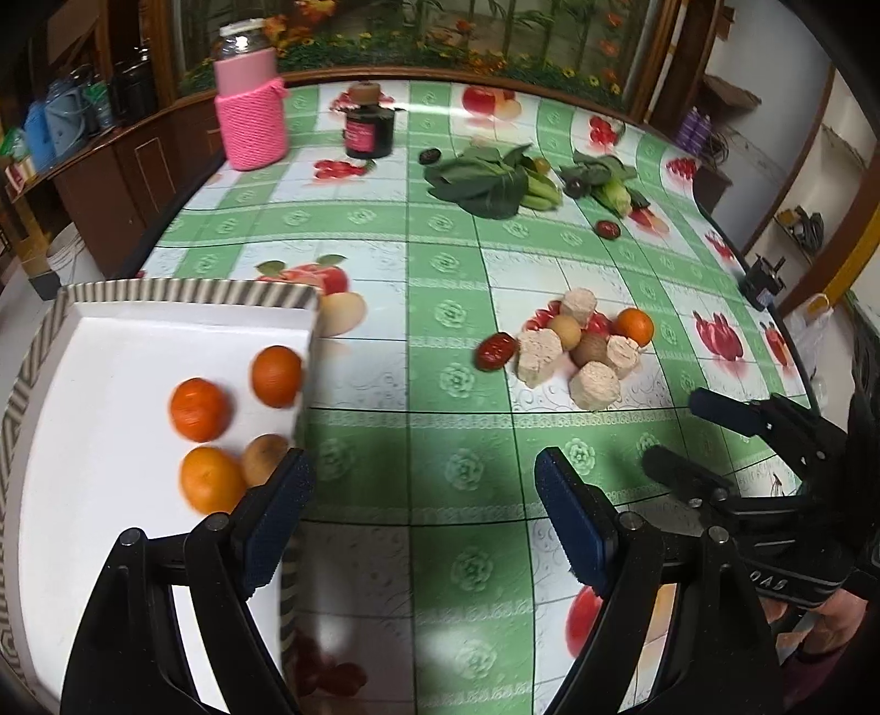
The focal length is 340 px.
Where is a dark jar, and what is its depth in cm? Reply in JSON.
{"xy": [368, 135], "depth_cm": 30.8}
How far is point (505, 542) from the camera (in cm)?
14.5
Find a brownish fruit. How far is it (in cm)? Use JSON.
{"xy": [267, 450], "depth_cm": 13.4}
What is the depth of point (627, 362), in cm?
19.5
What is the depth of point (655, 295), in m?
0.262
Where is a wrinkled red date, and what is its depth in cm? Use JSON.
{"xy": [493, 353], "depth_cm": 18.9}
